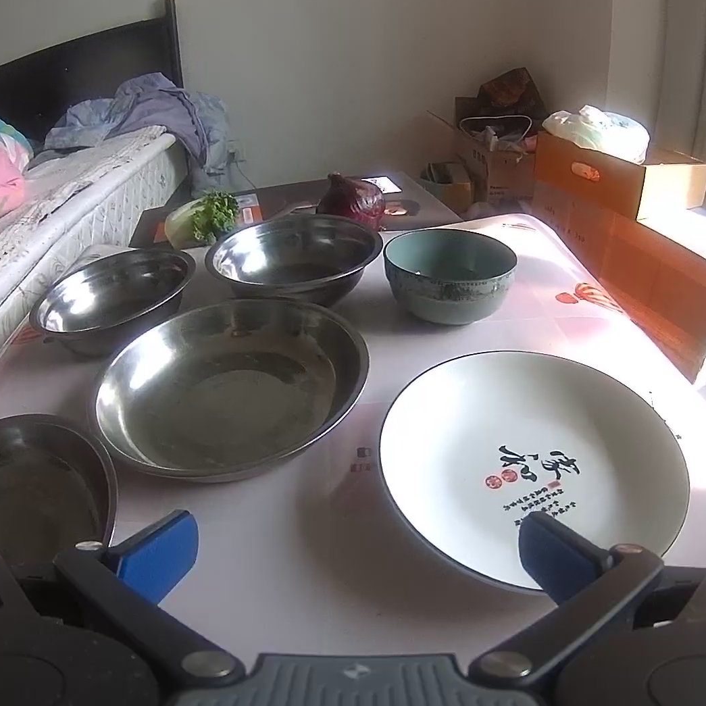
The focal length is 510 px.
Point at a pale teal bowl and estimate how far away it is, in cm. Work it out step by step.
Pixel: (425, 286)
Endpoints: (387, 276), (513, 276)
Size in the image = 513 - 387 = 126 px
Physical size ≈ 10.1 cm
Depth = focal length · physical size / size in the image = 510 · 10.1 / 126 = 40.9 cm
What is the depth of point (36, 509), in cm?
27.3
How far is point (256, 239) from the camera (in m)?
0.50
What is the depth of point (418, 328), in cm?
42.3
